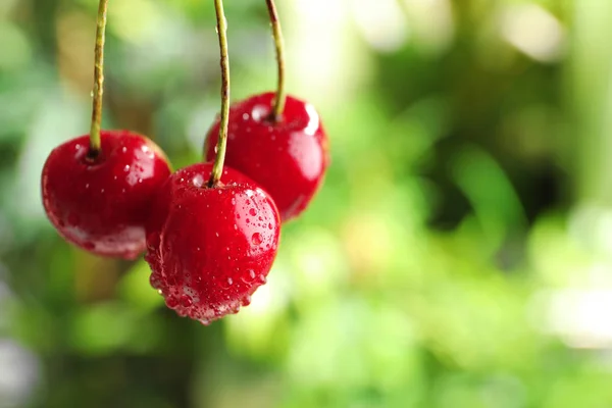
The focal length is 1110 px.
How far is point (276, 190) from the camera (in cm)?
19.8
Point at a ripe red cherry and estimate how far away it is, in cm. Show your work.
Pixel: (210, 243)
Opposite edges: (196, 318), (226, 167)
Size in pixels = sqrt((226 - 196)^2 + (318 - 167)^2) = 154 px
Real size ≈ 2.4 cm
Depth = focal length * real size / size in pixels = 1110 * 2.4 / 154 = 17.3 cm
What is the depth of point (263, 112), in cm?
20.0
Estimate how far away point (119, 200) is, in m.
0.190
